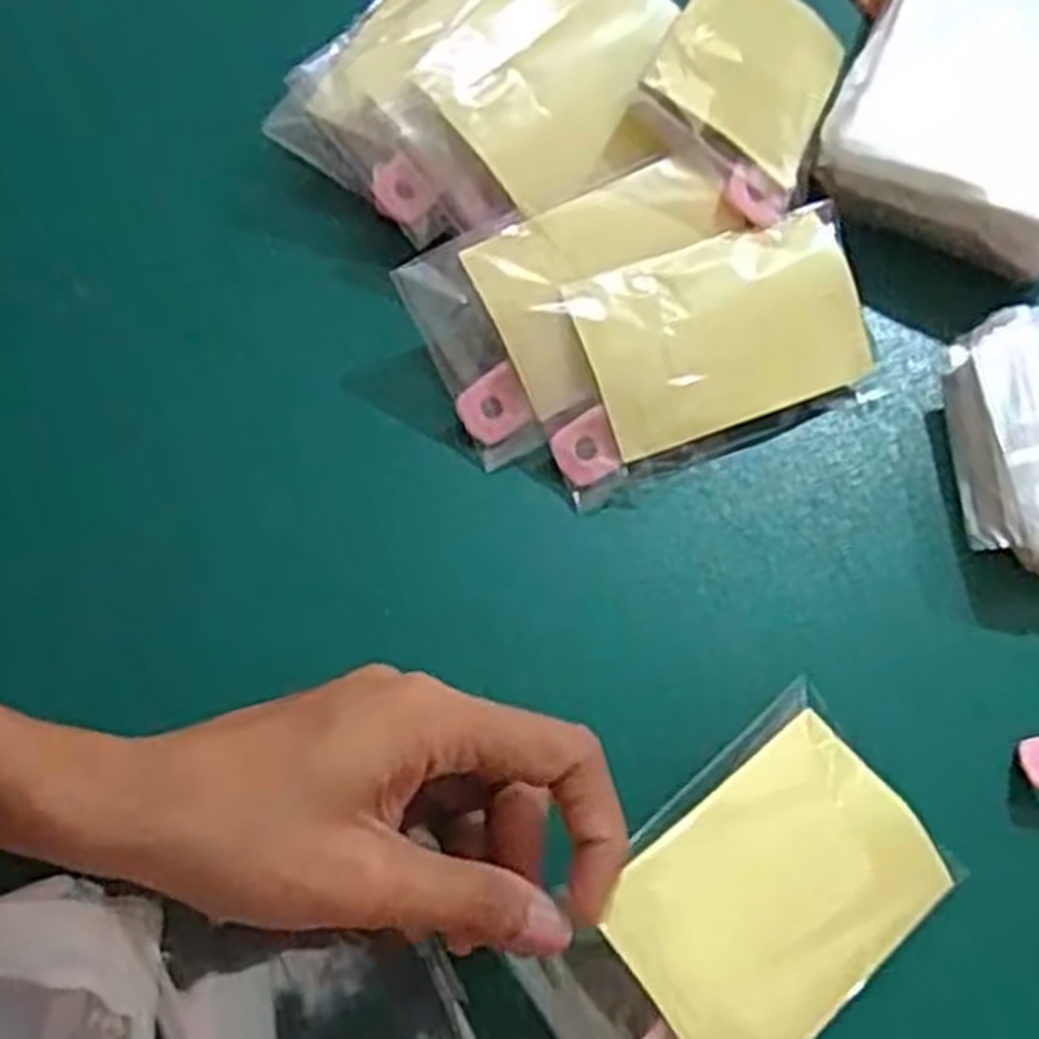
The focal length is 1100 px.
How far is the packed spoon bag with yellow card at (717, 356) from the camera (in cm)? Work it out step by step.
Opposite edges: (596, 385), (858, 297)
True size ~ 8.9 cm
Apparent size = sqrt((858 - 596)**2 + (385 - 297)**2) = 276 px
Depth = focal length * true size / apparent size = 1100 * 8.9 / 276 = 35.5 cm
